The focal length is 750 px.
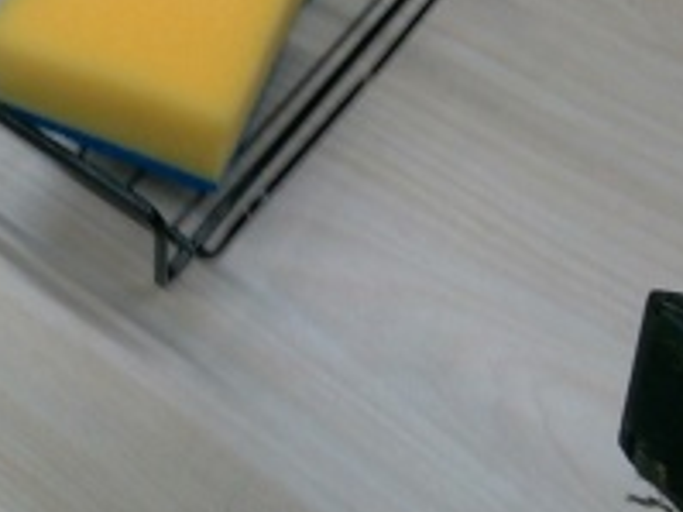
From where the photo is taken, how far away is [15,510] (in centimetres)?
18.8

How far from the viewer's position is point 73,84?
181 mm

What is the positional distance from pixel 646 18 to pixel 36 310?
263 mm

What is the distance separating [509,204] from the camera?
269 mm

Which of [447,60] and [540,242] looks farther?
[447,60]

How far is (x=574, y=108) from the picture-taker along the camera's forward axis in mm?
296

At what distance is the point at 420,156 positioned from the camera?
272 mm

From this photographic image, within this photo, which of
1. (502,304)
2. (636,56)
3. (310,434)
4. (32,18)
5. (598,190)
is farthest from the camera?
(636,56)

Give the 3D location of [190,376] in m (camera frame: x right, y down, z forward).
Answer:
(-0.045, 0.036, 0.216)

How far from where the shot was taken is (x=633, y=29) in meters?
0.322

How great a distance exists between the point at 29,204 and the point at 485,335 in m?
0.151

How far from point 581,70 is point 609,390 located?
5.00 inches

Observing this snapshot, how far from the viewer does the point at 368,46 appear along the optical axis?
0.949 ft

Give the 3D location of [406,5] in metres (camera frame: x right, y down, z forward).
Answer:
(0.024, -0.099, 0.305)

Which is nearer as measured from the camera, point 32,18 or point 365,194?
point 32,18

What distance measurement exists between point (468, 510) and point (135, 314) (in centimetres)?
11.0

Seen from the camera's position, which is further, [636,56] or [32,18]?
[636,56]

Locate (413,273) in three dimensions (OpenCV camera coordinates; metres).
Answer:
(0.022, 0.006, 0.249)

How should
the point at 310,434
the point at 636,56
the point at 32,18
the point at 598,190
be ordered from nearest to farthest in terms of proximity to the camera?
the point at 32,18 → the point at 310,434 → the point at 598,190 → the point at 636,56

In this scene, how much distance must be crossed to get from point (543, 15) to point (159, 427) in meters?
0.222

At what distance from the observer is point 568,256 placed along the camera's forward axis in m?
0.264

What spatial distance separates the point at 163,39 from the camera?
18.6cm

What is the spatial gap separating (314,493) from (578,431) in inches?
3.21
